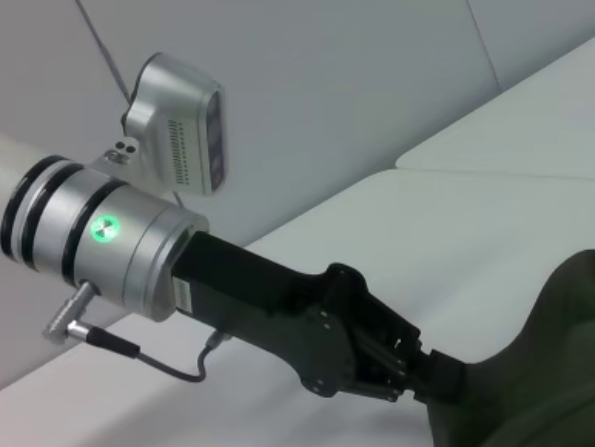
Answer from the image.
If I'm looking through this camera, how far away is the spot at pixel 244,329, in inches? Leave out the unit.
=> 18.7
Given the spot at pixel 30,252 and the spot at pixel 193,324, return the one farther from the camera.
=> spot at pixel 193,324
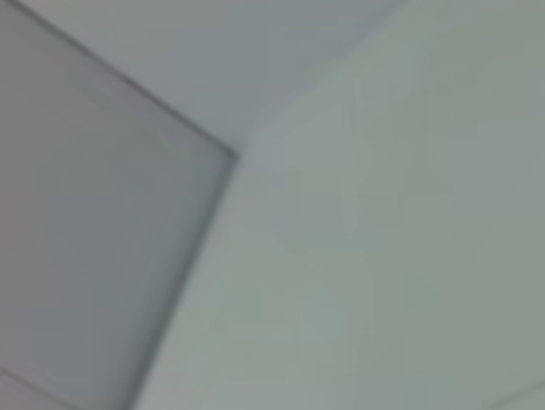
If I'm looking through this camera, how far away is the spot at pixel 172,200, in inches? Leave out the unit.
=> 47.9
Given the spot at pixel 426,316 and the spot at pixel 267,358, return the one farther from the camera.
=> spot at pixel 267,358
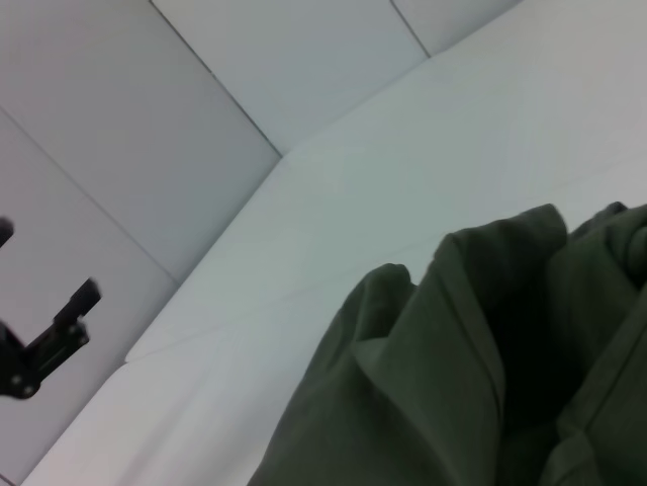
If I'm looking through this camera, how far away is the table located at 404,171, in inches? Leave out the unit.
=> 27.5
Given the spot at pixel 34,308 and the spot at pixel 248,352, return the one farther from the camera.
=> spot at pixel 34,308
